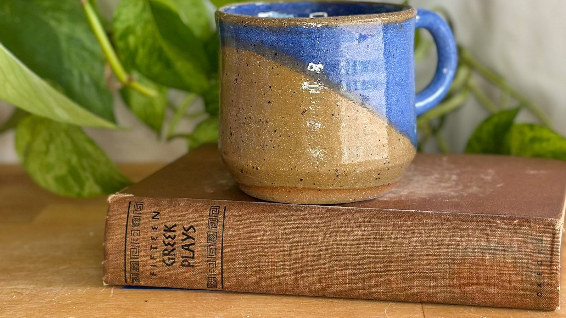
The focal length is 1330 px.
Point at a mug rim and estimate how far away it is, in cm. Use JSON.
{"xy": [313, 21], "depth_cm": 59.8}
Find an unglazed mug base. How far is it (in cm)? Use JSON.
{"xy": [314, 194], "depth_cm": 60.5}
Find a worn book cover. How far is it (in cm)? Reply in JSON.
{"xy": [351, 241], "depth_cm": 59.9}
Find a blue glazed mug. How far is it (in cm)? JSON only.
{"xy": [323, 97], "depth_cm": 60.0}
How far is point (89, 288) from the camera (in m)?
0.616
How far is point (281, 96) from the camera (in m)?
0.602
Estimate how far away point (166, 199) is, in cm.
61.6
